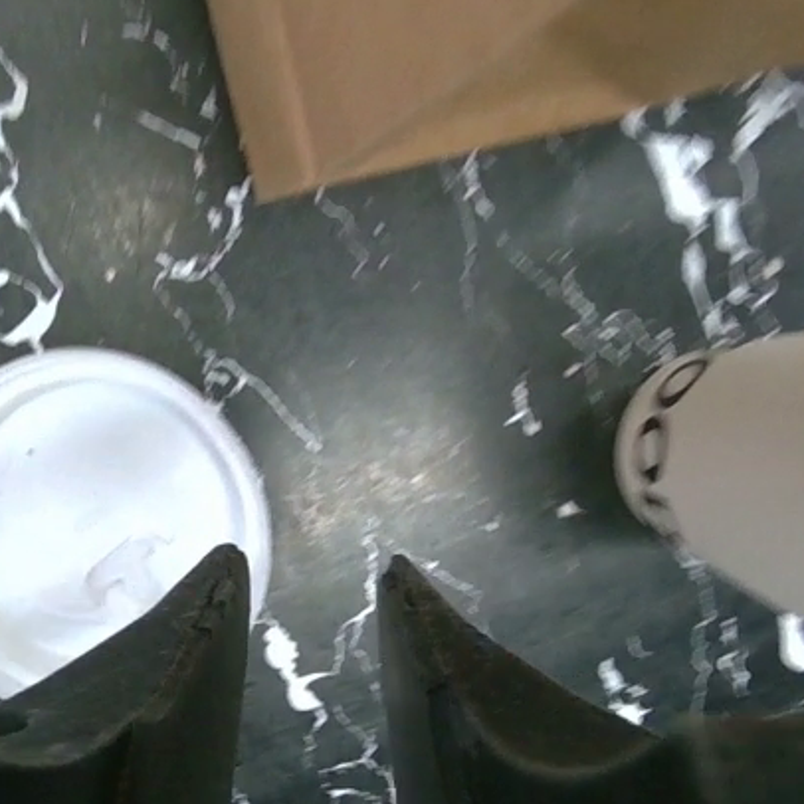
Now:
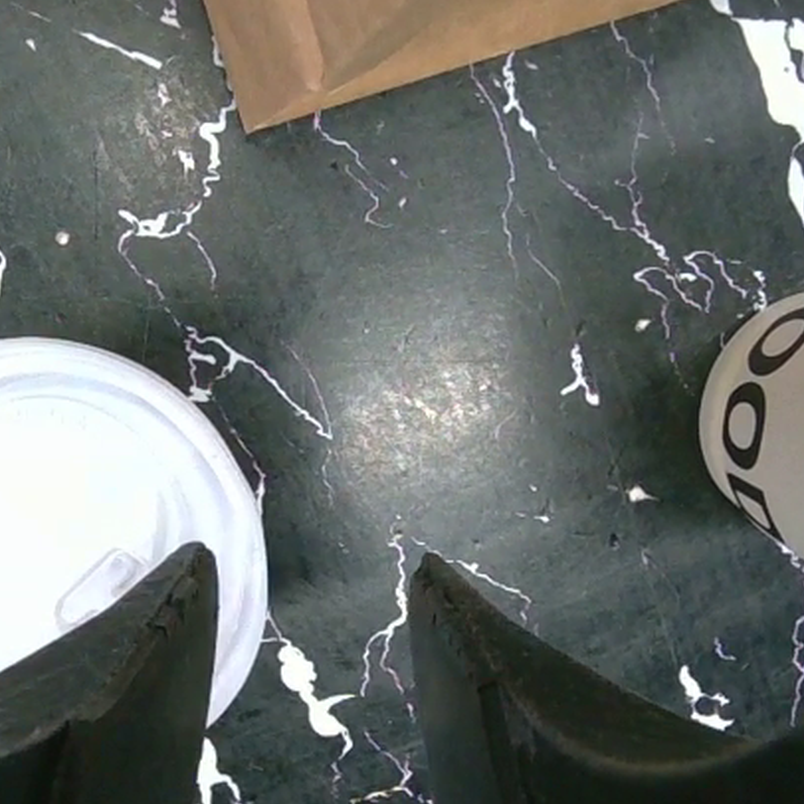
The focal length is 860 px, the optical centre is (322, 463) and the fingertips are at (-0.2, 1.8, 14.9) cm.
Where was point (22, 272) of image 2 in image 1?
[74, 300]
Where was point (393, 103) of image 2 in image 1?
[376, 187]
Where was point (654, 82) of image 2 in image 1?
[582, 180]
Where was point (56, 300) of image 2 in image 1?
[101, 324]
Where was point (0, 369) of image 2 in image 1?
[59, 373]
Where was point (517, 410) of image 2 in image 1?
[472, 433]
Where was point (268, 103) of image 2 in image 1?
[279, 181]
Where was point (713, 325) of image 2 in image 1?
[628, 374]
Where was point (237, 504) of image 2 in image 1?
[248, 501]
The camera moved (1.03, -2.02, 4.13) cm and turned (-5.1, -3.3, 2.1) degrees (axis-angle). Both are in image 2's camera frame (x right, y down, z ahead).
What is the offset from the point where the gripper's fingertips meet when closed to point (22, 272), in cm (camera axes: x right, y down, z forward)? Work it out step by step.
In image 1: (74, 300)
Lens distortion: small
Corrected for the turn = (74, 300) rotated by (5.1, 3.3, -2.1) degrees = (115, 231)
Parallax in x = 115 - 22 = 93 px
Pixels from centre = 115 - 322 = -207 px
Depth = (focal length · move right - pixels from centre · move ahead) / parallax = (860 · 1.03 - (-207) · 4.13) / 93 = (885.8 - (-854.91)) / 93 = 1740.71 / 93 = 18.7 cm
Right of the camera = (x - centre x) · depth / focal length = (22 - 322) · 18.7 / 860 = -6.5 cm
Down from the camera = (y - centre y) · depth / focal length = (272 - 463) · 18.7 / 860 = -4.2 cm
Offset = (right, down, depth) - fingertips = (-6.5, -4.2, 18.7) - (-0.2, 1.8, 14.9) = (-6.3, -6.0, 3.8) cm
Is that point where the fingertips would close? no
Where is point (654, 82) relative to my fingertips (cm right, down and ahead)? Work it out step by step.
In image 1: (582, 180)
Lens distortion: small, but the parallax is too slight for a reliable depth
Depth by eye ≈ 19.4 cm
Right of the camera ≈ 7.6 cm
Down from the camera ≈ -8.7 cm
Offset = (right, down, depth) - fingertips = (7.6, -8.7, 19.4) - (-0.2, 1.8, 14.9) = (7.8, -10.5, 4.5) cm
Is that point where the fingertips would close? no
